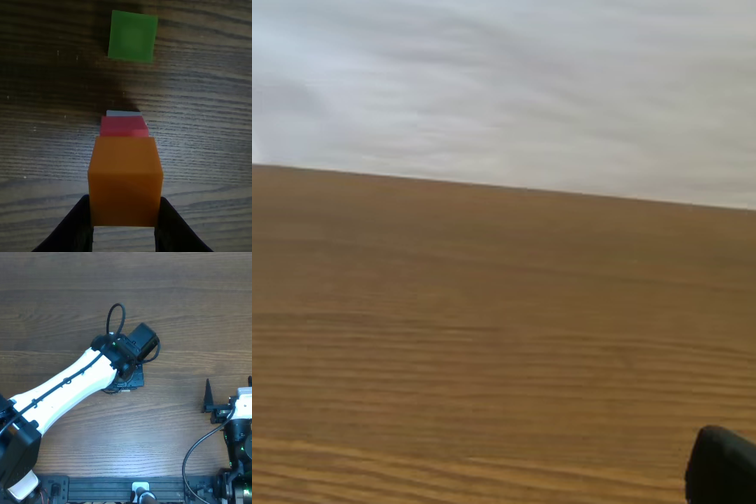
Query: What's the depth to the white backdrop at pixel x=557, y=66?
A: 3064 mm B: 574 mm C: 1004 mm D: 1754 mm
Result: B
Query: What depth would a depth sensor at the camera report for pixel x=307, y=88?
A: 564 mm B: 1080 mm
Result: A
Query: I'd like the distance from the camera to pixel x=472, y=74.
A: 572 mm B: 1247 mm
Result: A
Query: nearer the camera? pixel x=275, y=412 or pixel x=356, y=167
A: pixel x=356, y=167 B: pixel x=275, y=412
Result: B
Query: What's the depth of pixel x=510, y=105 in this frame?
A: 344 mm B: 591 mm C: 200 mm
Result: B
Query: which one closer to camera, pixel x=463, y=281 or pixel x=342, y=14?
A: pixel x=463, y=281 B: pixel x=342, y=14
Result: A
